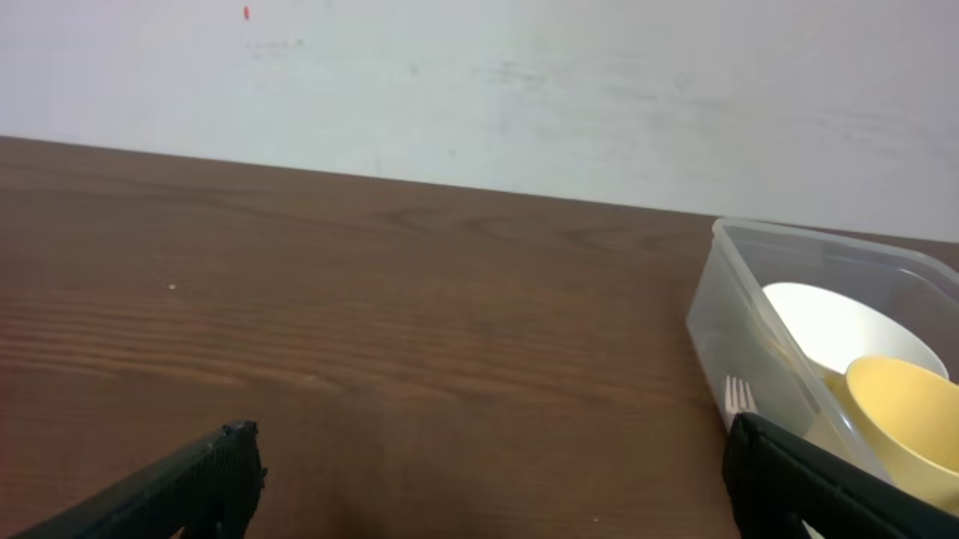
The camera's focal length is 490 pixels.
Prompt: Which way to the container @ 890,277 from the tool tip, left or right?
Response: Right.

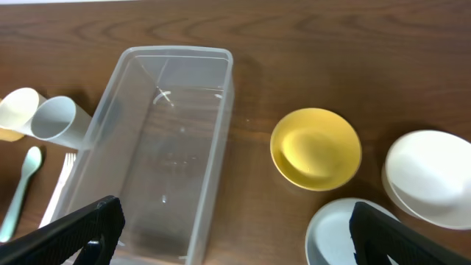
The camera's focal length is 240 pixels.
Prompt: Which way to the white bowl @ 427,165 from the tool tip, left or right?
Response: Right.

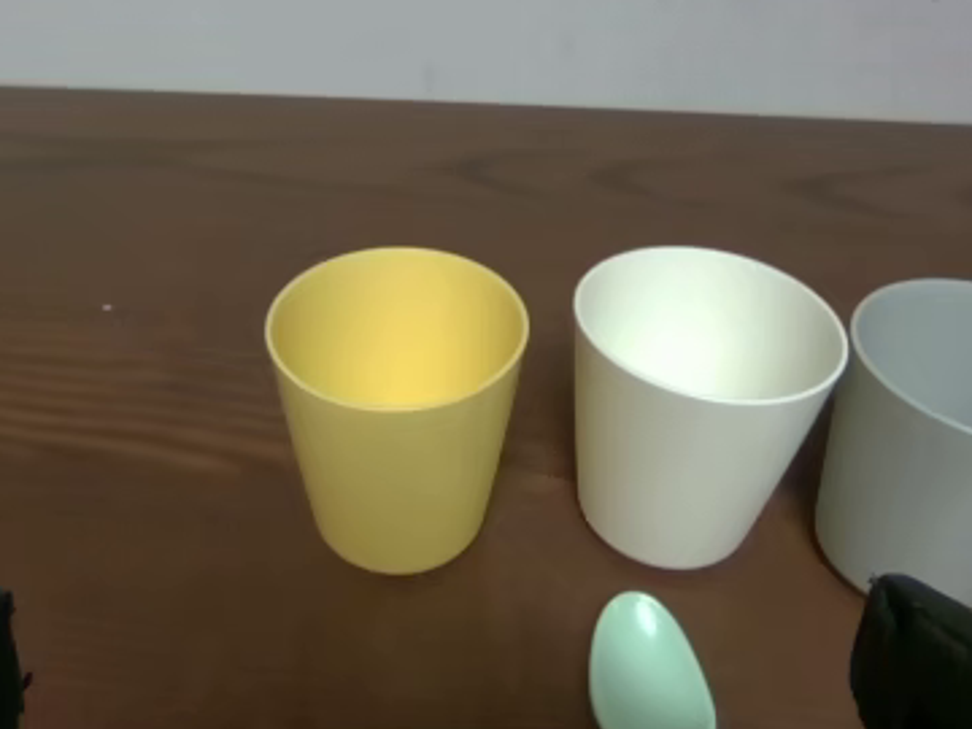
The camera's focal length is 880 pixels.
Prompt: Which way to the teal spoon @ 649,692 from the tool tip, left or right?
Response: Right.

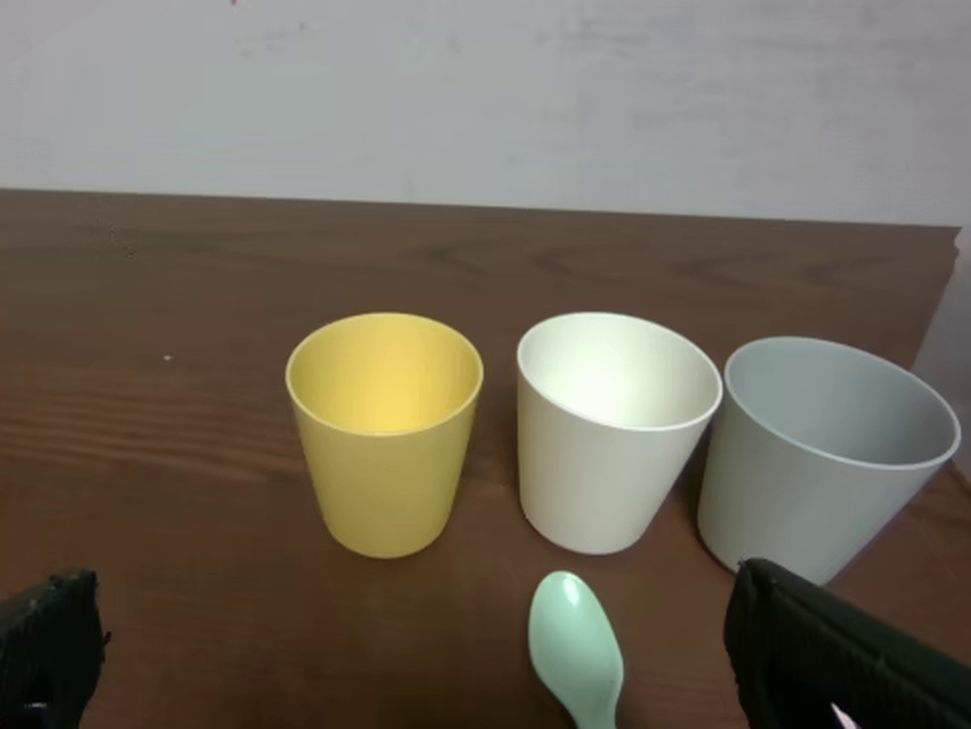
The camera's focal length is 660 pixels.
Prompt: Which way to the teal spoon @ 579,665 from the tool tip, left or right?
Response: Right.

